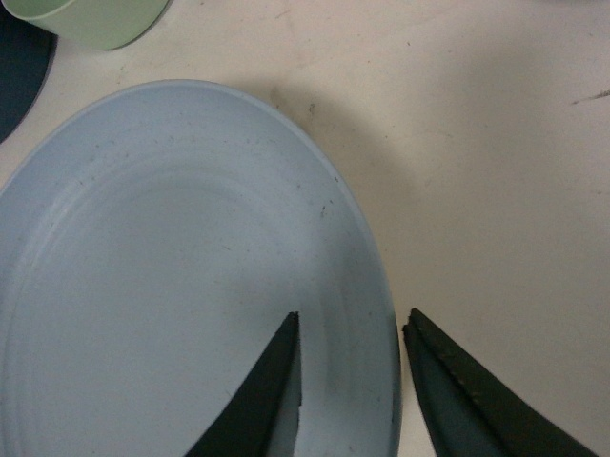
**Question:** If I'm looking through this camera, how far away is the blue plate near (191, 286), in centimeters? Roughly is fine. Return JSON.
**Answer:** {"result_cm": 16}

**Question:** The spot at pixel (316, 131) — depth, in centimeters? Roughly is fine. Return JSON.
**Answer:** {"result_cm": 18}

**Question:** which of the spot at pixel (296, 217) and the spot at pixel (198, 147) does the camera see from farther away
Return JSON.
**Answer:** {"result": "spot at pixel (198, 147)"}

**Question:** Check which of the spot at pixel (579, 89) and the spot at pixel (155, 115) is farther from the camera. Return JSON.
**Answer:** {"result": "spot at pixel (155, 115)"}

**Question:** So is the spot at pixel (562, 45) further from the camera than 7 centimetres, would you say? Return JSON.
**Answer:** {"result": true}

**Question:** camera to the spot at pixel (220, 196) distance pls
In centimeters, please. Roughly is fine. Return JSON.
**Answer:** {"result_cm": 17}

